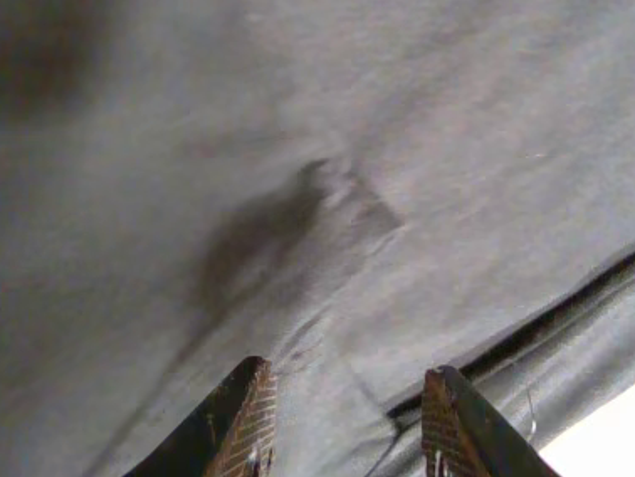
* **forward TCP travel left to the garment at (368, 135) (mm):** 79
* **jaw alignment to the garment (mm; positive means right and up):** (5, 17)
